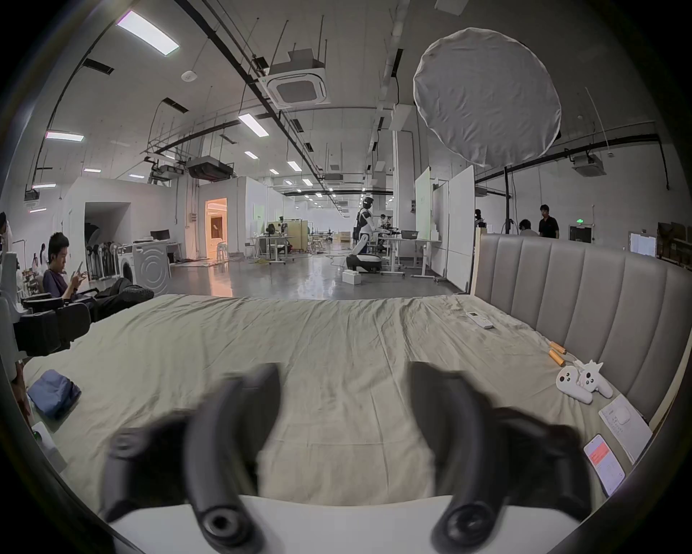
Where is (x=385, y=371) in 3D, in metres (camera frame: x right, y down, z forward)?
(0.098, 0.233, 0.468)

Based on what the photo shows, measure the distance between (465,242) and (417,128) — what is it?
16.485ft

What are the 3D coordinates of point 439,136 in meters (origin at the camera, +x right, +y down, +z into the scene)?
(0.566, -0.852, 0.965)

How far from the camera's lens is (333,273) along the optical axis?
14.001ft

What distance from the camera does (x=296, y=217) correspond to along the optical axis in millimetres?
7397

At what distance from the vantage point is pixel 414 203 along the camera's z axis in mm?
5502

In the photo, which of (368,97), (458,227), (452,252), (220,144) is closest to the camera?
(458,227)

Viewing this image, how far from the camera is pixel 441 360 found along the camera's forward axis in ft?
1.609

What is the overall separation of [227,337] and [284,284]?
3.010 m

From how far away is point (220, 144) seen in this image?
5354mm

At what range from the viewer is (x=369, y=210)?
426.5cm

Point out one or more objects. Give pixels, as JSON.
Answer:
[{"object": "phone", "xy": [604, 464]}, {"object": "padded grey headboard", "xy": [584, 299]}]

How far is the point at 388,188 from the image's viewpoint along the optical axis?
23.237 feet

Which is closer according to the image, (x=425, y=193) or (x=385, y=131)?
(x=425, y=193)

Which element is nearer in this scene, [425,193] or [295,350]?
[295,350]

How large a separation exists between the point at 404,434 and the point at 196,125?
800.6 cm

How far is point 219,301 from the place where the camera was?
36.76 inches

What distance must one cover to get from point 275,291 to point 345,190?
5.447 meters
